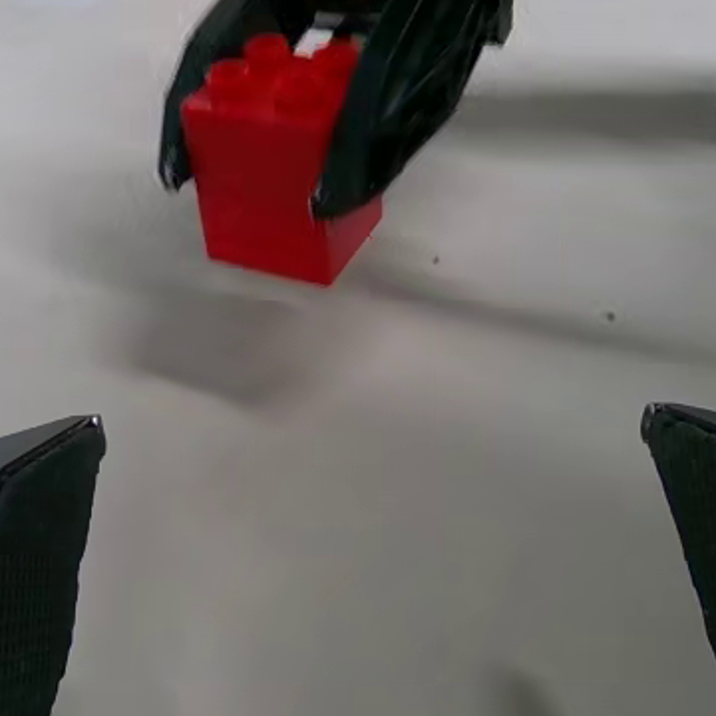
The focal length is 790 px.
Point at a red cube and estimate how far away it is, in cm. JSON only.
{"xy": [259, 122], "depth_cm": 14.7}
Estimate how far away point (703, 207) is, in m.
0.239
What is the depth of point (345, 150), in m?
0.144
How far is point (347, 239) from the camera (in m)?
0.180
